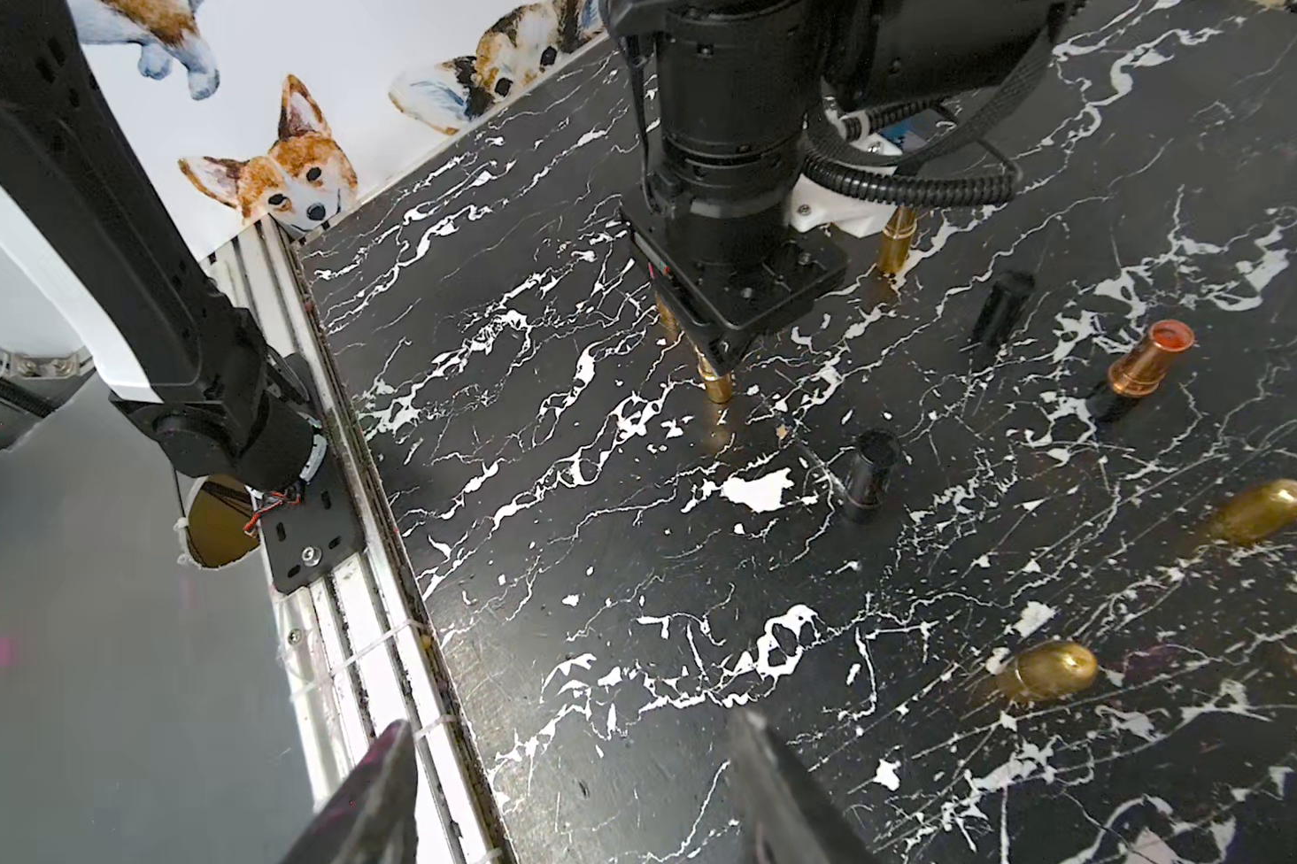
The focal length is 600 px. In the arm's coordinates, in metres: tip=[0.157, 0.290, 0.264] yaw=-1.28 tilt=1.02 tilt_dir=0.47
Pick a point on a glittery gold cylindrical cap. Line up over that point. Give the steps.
Glittery gold cylindrical cap: pixel (1055, 671)
Going straight down, the gripper lands at: (721, 777)
Offset right in the image: about 0.141 m
Offset up in the image: about 0.034 m
Image right, in the arm's axes = (cos(yaw), sin(yaw)) = (cos(-1.28), sin(-1.28)) = (0.287, -0.958)
Image up, in the arm's axes = (-sin(yaw), cos(yaw)) = (0.958, 0.287)
Move = offset right * image right + offset up * image up = 0.141 * (0.287, -0.958) + 0.034 * (0.958, 0.287) = (0.073, -0.125) m
New position = tip + move = (0.157, 0.290) + (0.073, -0.125) = (0.230, 0.165) m
Length of the move = sqrt(0.073^2 + (-0.125)^2) = 0.145 m
Lined up before the move (within 0.02 m)? 0.145 >= 0.02, so no
